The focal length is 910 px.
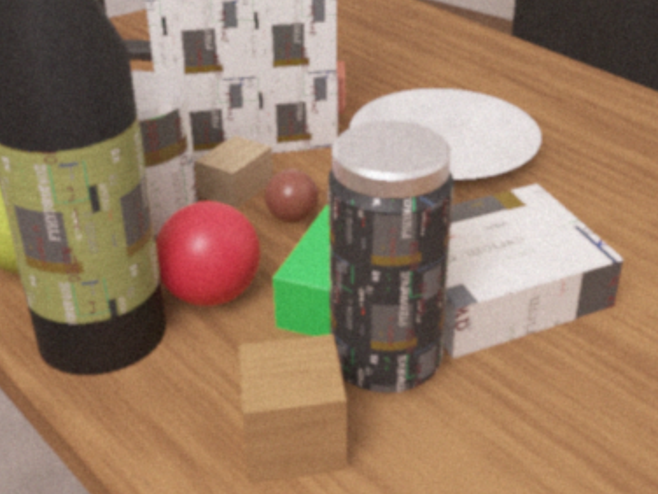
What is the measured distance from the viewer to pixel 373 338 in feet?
1.676

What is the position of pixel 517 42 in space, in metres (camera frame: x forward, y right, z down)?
(0.978, 0.207, -0.225)

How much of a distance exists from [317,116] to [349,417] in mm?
317

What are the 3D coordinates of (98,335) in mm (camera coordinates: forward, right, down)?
(544, -130, 50)

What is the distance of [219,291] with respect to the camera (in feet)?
1.906

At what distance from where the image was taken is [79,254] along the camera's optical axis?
51.1 cm

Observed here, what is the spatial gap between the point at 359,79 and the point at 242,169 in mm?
249

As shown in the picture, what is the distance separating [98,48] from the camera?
1.524 feet

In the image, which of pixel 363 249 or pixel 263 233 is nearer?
pixel 363 249

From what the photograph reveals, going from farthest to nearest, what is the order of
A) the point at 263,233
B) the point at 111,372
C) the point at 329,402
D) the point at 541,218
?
the point at 263,233 → the point at 541,218 → the point at 111,372 → the point at 329,402

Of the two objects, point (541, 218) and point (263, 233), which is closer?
point (541, 218)

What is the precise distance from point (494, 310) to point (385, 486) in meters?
0.131

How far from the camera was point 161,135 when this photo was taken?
2.009ft

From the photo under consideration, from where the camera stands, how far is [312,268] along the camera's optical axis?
1.881 ft

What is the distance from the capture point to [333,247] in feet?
1.639

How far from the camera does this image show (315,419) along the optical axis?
47.0 centimetres

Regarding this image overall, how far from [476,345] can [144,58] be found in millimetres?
526
